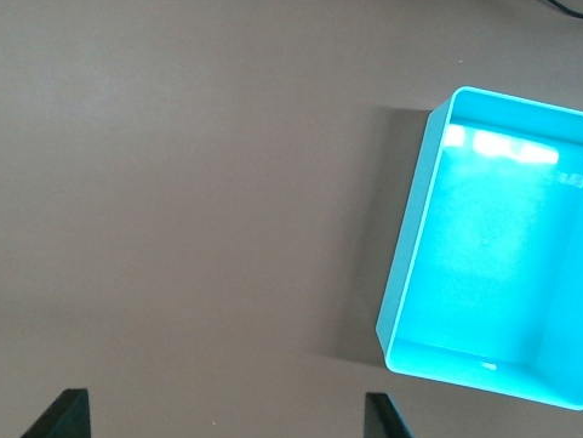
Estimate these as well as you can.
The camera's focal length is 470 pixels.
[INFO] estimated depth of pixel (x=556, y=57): 24.1 in
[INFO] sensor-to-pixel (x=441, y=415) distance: 25.4 in
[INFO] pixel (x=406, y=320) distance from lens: 24.8 in
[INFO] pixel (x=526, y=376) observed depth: 23.5 in
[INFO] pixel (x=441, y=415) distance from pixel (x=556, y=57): 19.3 in
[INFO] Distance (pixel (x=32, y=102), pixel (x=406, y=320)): 22.4 in
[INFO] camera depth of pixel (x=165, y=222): 24.0 in
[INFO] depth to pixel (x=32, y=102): 23.2 in
